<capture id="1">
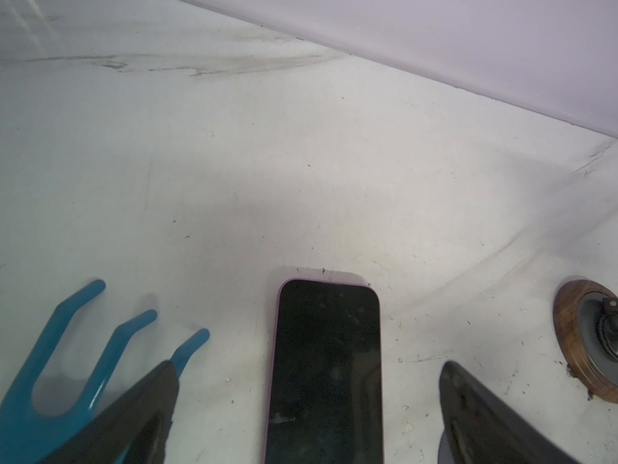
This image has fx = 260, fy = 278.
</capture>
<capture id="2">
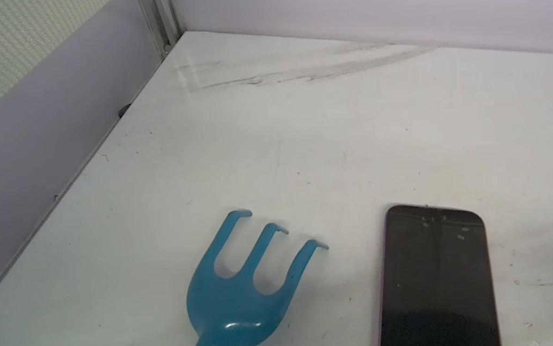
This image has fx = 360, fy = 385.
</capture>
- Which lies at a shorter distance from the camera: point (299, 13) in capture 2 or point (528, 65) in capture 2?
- point (528, 65) in capture 2
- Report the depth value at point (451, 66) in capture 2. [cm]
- 37.4 cm
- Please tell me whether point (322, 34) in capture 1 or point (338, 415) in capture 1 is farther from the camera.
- point (322, 34) in capture 1
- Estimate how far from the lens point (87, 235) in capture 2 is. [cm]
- 30.3 cm
